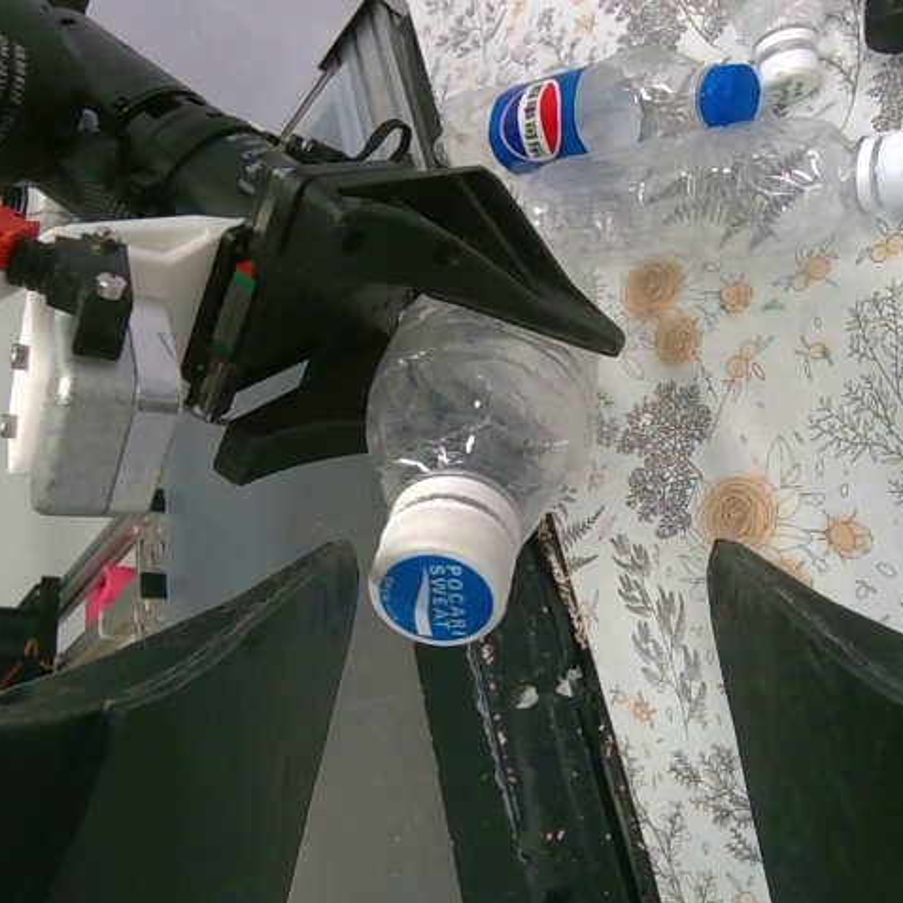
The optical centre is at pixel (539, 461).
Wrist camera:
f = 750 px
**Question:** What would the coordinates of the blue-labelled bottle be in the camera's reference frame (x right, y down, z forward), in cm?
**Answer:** (1.6, -19.7, 42.4)

